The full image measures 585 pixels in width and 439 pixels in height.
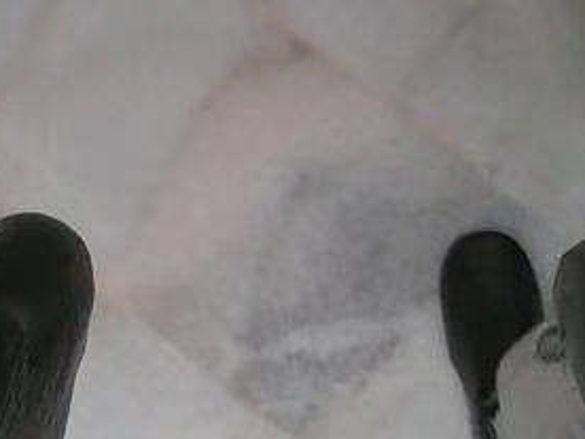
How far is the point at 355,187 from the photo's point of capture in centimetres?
64.5

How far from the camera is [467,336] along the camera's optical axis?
599mm

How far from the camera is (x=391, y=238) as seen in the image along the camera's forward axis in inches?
25.30

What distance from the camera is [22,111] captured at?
0.668m

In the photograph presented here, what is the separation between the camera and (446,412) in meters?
0.641

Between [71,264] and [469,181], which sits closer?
[71,264]

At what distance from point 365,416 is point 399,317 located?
3.10 inches

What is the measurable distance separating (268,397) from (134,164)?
0.204 meters

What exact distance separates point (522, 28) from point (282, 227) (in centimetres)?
22.8

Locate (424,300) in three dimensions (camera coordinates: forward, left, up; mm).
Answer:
(641, -97, -59)

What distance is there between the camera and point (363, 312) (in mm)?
645

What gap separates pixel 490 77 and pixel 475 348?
19.8cm

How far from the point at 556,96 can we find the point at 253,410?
32.3 centimetres

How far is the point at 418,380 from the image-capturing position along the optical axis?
642 mm

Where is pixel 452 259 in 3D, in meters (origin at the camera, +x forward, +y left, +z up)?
(0.626, -0.115, -0.029)

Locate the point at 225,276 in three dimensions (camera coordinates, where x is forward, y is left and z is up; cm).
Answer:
(65.4, 5.1, -4.3)

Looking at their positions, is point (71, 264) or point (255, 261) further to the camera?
point (255, 261)

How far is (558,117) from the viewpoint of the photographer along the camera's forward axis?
0.633 metres

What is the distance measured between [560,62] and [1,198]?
0.435m

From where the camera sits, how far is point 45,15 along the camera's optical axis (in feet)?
2.187

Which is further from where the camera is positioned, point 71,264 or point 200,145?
point 200,145
